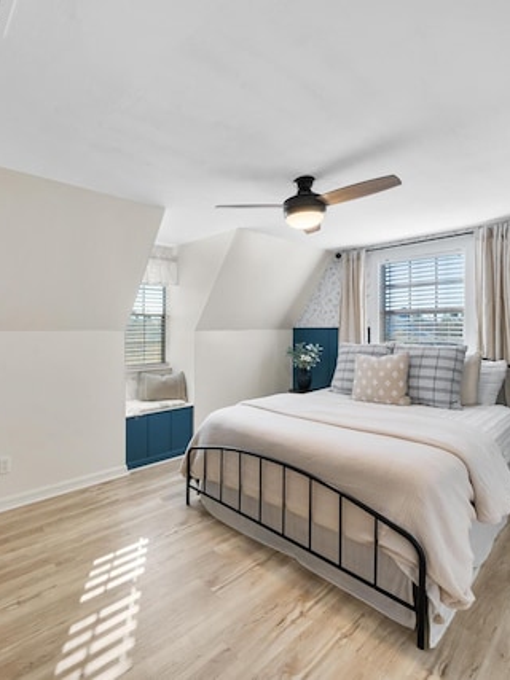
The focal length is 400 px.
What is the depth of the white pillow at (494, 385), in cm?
321.3
